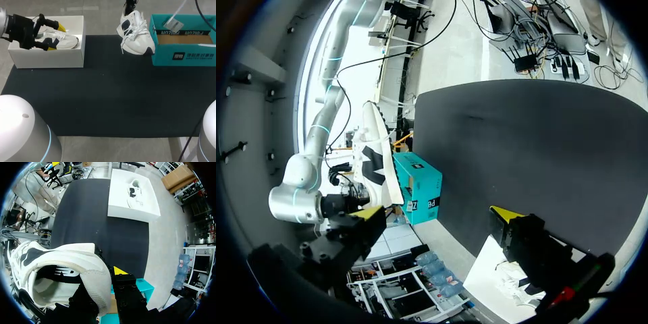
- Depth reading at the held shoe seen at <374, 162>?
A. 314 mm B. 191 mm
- A.
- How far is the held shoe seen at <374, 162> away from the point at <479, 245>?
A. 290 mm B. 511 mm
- B.
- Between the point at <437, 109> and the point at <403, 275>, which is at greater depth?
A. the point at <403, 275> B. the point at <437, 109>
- A.
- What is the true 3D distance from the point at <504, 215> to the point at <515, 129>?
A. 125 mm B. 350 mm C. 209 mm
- B.
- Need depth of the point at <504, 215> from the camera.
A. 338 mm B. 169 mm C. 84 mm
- C.
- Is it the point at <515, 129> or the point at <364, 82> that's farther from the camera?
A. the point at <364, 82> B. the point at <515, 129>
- A.
